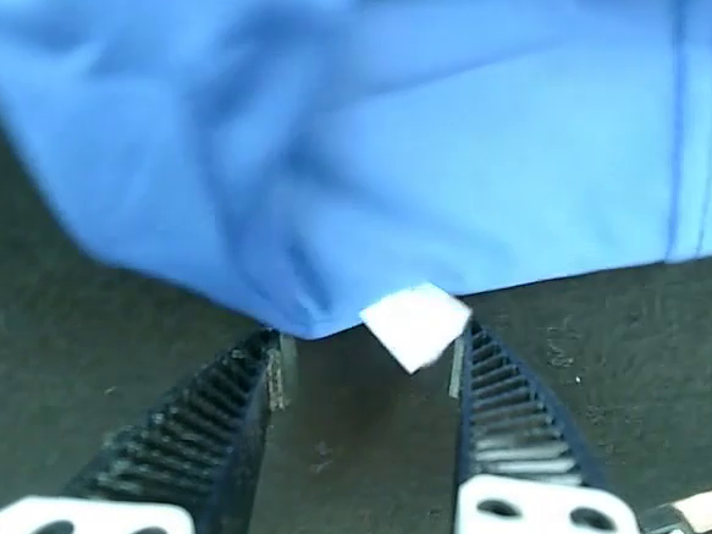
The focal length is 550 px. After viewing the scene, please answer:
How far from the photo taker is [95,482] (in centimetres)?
8.0

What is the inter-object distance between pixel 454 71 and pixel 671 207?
57mm

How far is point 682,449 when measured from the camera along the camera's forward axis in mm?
151

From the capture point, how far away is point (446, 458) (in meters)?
0.151

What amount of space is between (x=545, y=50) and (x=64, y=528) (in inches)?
4.56

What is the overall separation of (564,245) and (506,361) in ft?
0.112

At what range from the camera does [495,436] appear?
93 mm

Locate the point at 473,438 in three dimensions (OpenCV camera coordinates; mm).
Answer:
(19, 28, 94)

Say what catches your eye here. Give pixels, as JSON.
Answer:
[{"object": "small white sewn-in label", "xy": [414, 321]}]

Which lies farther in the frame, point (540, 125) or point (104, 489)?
point (540, 125)

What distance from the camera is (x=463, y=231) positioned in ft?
0.408

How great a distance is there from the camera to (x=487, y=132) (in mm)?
119

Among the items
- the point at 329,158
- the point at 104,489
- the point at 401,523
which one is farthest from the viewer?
the point at 401,523

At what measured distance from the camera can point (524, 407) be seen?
0.323 ft

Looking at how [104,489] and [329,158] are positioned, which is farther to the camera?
[329,158]

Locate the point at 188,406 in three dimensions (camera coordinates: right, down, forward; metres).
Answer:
(-0.029, 0.024, 0.097)

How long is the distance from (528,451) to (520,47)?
77mm

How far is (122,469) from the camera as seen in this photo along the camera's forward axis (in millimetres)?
82
